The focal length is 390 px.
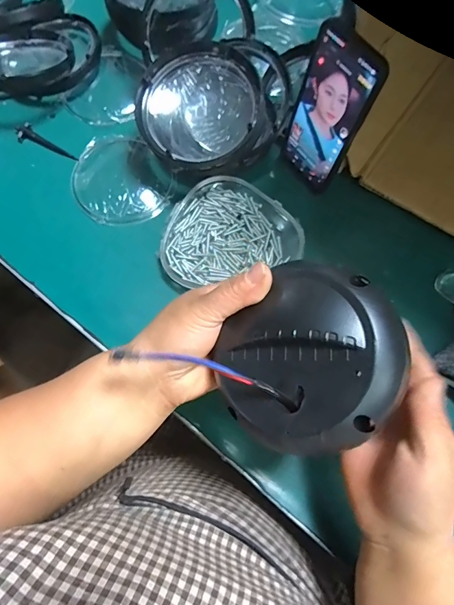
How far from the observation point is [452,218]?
0.448 m

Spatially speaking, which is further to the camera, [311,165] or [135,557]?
[311,165]

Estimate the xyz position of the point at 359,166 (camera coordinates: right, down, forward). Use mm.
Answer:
(159, -163, 464)

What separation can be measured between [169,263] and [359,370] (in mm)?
250

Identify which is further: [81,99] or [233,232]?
[81,99]

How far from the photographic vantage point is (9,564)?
21.2cm

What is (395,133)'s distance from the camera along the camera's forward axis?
1.602ft

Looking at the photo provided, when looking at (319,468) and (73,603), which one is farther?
(319,468)

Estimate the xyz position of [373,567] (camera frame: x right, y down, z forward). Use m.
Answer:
(0.103, 0.187, 0.274)

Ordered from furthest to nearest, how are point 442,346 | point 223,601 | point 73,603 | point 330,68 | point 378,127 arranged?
point 378,127 > point 442,346 > point 330,68 > point 223,601 > point 73,603

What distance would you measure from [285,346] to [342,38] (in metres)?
0.280

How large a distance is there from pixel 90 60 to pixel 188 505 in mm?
529

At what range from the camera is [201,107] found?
17.95 inches

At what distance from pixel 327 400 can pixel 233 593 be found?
0.142 metres

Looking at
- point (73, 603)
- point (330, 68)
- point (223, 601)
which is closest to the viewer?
point (73, 603)

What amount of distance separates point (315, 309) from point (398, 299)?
0.713ft

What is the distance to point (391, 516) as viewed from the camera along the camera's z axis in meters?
0.262

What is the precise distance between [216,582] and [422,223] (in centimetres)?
41.6

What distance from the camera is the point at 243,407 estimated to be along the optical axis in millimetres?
259

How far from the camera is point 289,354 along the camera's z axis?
0.834 feet

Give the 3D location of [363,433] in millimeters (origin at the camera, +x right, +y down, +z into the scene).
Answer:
(82, 79, 234)

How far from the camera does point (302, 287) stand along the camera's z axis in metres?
0.283

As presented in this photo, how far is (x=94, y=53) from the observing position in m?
0.495
